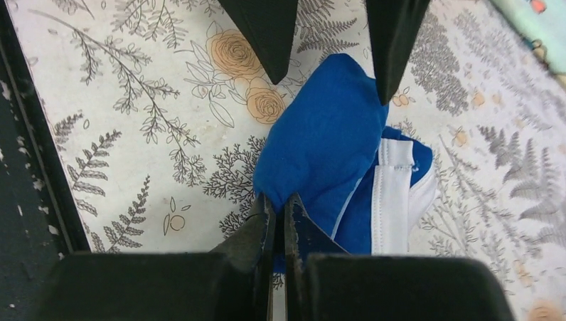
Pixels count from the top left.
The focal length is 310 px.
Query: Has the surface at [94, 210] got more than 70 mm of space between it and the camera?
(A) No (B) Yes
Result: (B)
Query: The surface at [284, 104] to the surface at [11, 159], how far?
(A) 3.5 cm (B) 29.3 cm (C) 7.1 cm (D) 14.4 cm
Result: (D)
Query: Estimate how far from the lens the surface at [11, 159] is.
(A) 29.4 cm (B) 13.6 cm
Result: (B)
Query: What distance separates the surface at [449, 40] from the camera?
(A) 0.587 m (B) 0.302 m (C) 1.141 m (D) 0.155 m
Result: (B)
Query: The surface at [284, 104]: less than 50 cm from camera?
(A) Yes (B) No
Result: (A)
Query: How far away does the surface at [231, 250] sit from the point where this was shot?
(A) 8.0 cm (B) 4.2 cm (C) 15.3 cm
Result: (A)
